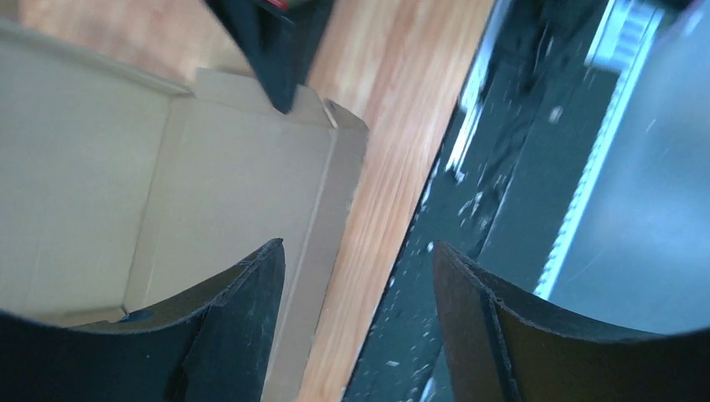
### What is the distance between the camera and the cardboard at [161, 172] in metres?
0.304 m

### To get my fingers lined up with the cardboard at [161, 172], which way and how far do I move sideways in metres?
left by 0.168 m

